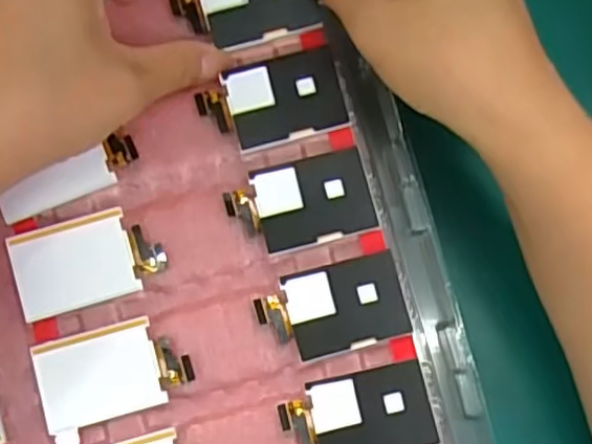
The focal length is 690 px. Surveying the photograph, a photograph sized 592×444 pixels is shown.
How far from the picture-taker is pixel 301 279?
27.4 cm

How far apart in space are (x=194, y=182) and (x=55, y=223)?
5.8cm

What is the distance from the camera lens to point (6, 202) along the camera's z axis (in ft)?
0.913

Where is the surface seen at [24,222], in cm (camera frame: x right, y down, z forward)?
(-10.8, 0.0, 28.1)

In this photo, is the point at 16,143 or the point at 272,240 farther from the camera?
the point at 272,240

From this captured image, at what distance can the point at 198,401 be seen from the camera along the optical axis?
27.1 cm

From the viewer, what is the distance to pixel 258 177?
281mm

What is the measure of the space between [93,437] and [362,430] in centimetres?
10.5

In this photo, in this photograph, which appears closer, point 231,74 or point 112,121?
point 112,121

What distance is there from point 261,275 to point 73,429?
9.4cm

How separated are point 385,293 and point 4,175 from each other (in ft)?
0.469

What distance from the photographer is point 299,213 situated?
0.278m

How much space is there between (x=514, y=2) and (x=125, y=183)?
0.532 feet

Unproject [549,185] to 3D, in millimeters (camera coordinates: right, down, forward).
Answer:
(88, -13, 240)

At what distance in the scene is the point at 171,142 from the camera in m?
0.287

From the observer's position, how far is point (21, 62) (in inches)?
8.65

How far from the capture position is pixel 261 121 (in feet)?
0.935

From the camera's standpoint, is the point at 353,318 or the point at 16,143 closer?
the point at 16,143

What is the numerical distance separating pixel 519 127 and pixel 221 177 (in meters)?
0.119

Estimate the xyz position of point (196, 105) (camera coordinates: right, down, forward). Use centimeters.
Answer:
(-4.0, -4.7, 28.6)

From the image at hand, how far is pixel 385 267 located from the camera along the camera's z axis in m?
0.274
